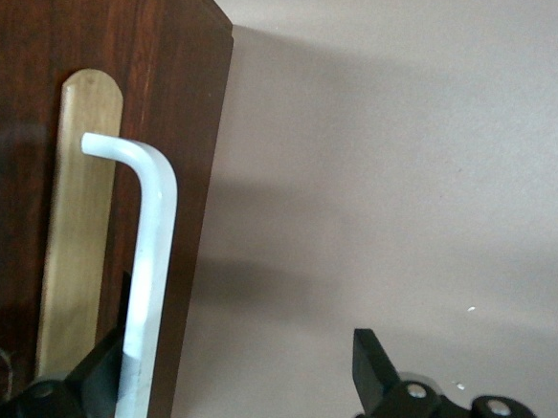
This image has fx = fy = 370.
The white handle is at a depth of 122 mm.
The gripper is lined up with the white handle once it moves 27 mm left and 79 mm up.
